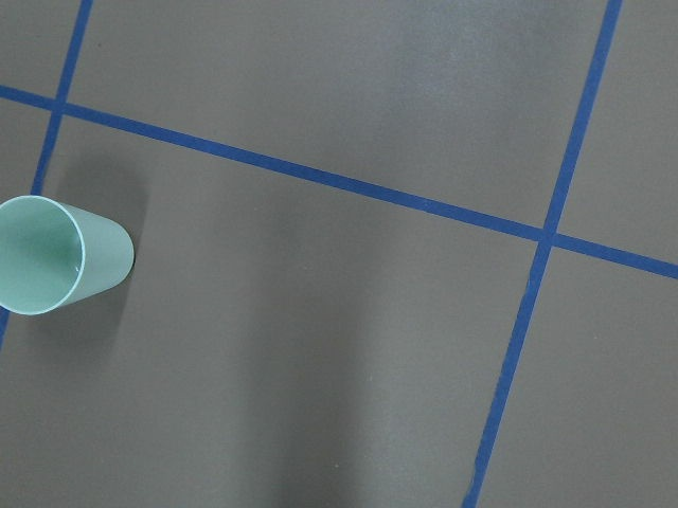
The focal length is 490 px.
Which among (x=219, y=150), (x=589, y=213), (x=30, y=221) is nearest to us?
(x=30, y=221)

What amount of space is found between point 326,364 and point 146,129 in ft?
0.787

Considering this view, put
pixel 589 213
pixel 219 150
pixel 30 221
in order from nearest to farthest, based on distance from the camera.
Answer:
pixel 30 221
pixel 589 213
pixel 219 150

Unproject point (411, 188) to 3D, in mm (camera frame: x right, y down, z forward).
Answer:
(56, -49, 377)

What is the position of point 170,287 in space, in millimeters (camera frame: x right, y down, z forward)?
(-138, 29, 398)

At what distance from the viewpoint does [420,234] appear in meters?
0.377

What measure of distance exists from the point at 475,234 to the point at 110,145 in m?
0.303

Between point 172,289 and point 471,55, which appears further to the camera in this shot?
point 172,289

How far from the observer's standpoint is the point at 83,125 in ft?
1.328

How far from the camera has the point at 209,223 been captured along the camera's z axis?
1.294 feet

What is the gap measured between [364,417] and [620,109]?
30.2 cm

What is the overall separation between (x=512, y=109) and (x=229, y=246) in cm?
24.3

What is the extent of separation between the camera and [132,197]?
401 millimetres

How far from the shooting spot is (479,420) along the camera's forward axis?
1.227 ft

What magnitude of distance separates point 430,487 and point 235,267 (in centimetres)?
23.0

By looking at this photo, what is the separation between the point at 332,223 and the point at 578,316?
19.9cm

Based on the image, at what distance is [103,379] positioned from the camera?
40.5 centimetres

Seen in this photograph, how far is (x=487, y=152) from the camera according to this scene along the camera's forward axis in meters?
0.371

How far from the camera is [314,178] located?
15.16 inches

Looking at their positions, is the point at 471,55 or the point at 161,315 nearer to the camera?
the point at 471,55

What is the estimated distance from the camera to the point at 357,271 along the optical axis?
383 mm

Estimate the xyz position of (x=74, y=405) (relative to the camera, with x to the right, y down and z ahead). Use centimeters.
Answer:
(-22.1, 12.9, 40.8)
